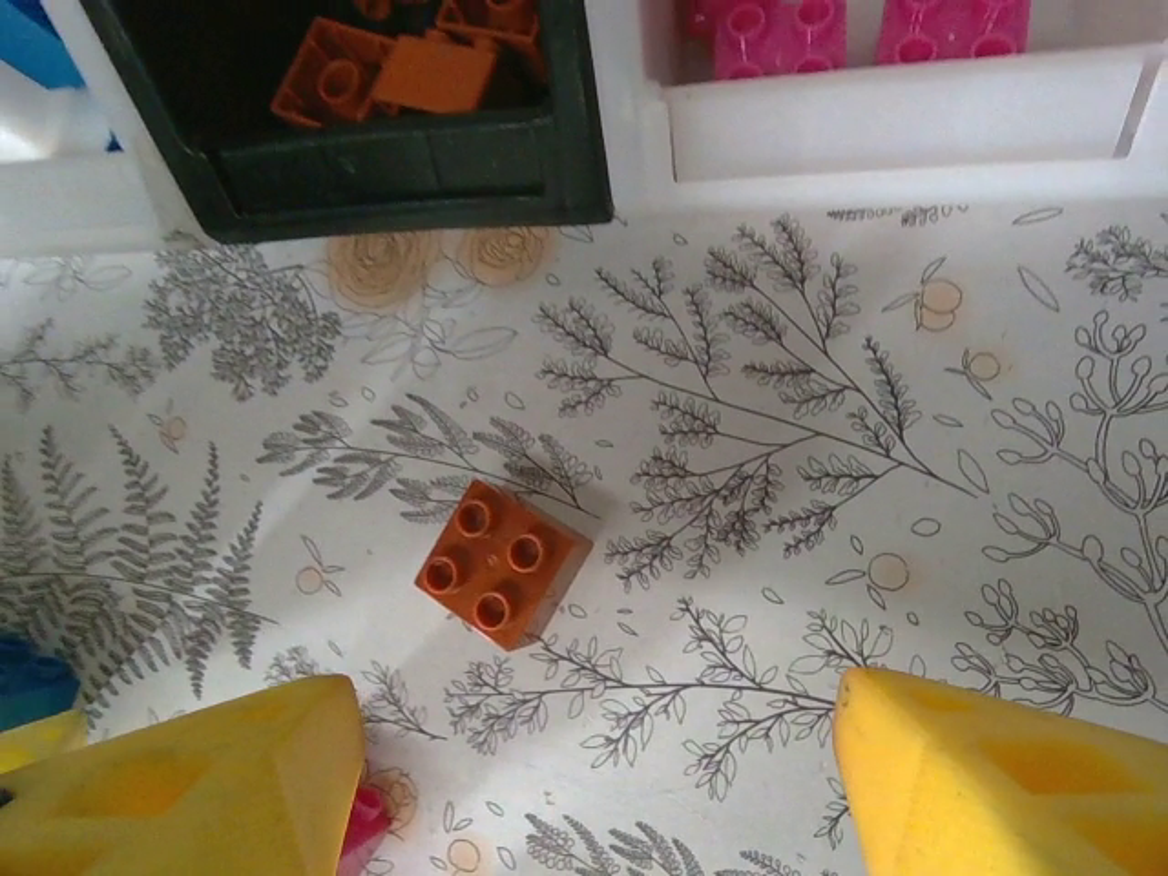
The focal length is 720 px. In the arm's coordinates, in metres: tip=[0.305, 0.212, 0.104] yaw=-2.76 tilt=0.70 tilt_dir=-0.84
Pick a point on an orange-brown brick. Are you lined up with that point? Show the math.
Orange-brown brick: pixel (500, 566)
Going straight down, the gripper lands at: (695, 653)
Gap right in the image ≈ -0.044 m
Gap up in the image ≈ 0.022 m
Image right, in the arm's axes = (cos(yaw), sin(yaw)) = (cos(-2.76), sin(-2.76)) = (-0.928, -0.372)
Image up, in the arm's axes = (-sin(yaw), cos(yaw)) = (0.372, -0.928)
Move = gap right * image right + gap up * image up = -0.044 * (-0.928, -0.372) + 0.022 * (0.372, -0.928) = (0.049, -0.004) m
Goal = tip + move = (0.305, 0.212) + (0.049, -0.004) = (0.354, 0.208) m
Distance to move = sqrt(0.049^2 + (-0.004)^2) = 0.049 m
Lined up (within 0.02 m)? 0.049 >= 0.02, so no
